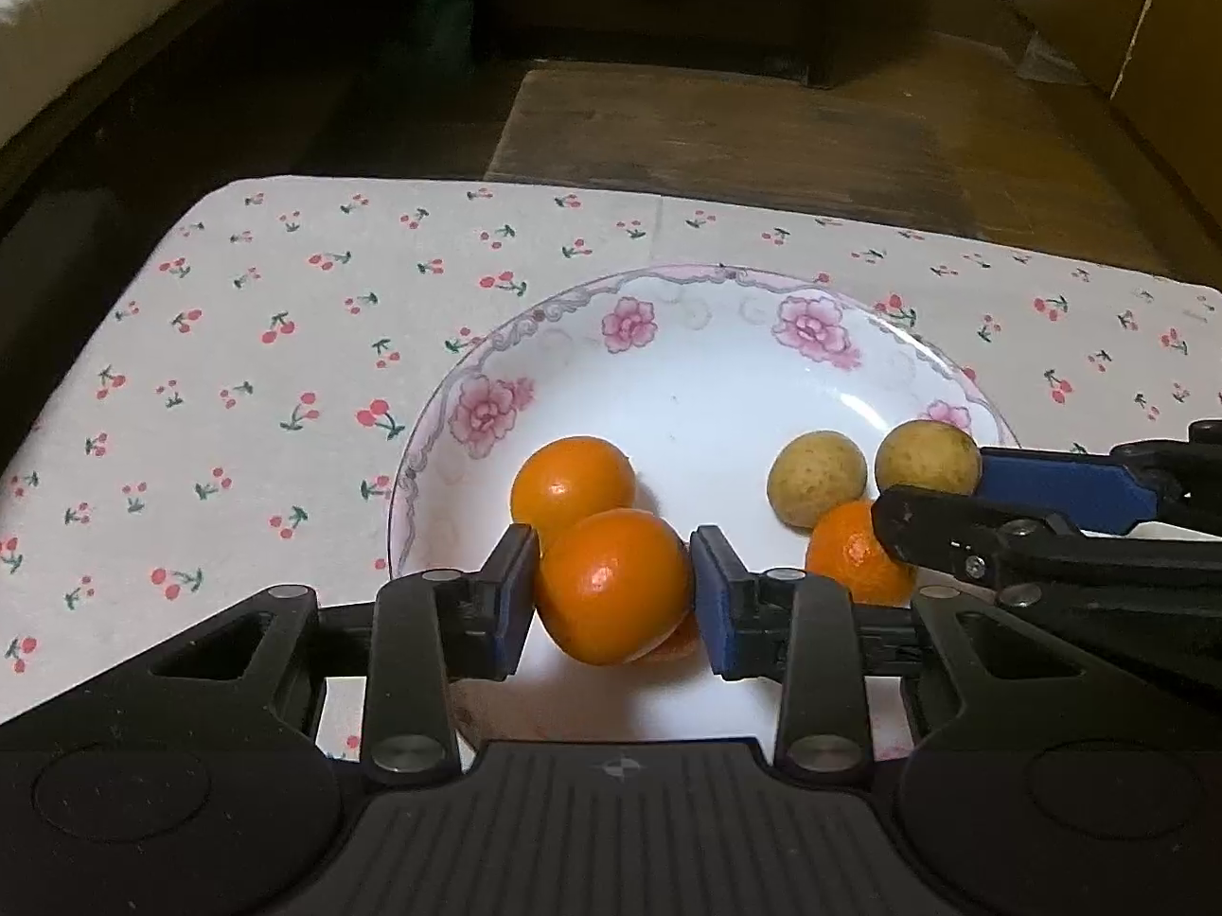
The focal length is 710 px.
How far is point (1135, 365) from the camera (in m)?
0.264
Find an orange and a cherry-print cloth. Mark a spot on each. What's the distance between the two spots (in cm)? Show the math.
Orange: at (614, 579), depth ≈ 13.3 cm
Cherry-print cloth: at (221, 443), depth ≈ 22.2 cm
Gap in the image plane ≈ 14.2 cm
Depth gap = 22.2 - 13.3 = 8.9 cm
Distance = √(gap in the image plane² + depth gap²) = √(14.2² + 8.9²) = 16.8 cm
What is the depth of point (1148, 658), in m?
0.070
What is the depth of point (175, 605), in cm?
18.1
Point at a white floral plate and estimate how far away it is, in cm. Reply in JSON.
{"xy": [699, 370], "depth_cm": 24.0}
